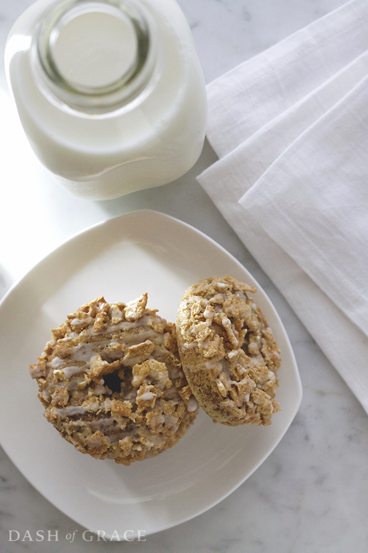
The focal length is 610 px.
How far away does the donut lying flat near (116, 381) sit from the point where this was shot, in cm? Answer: Somewhere near 31.5 cm.
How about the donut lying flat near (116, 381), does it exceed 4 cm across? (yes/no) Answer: yes
